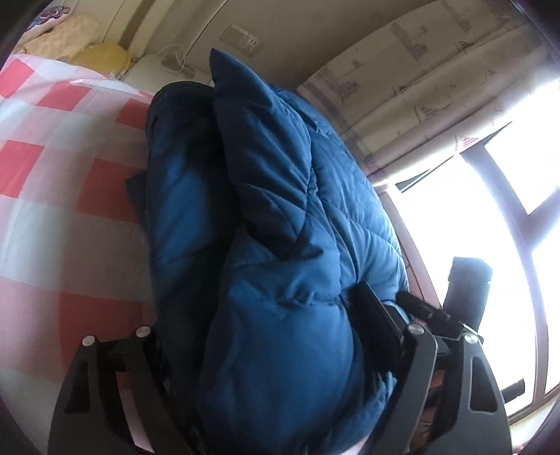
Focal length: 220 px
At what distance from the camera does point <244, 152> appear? The depth is 8.6cm.
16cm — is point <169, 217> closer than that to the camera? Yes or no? yes
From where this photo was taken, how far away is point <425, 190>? It's 81.6cm away.
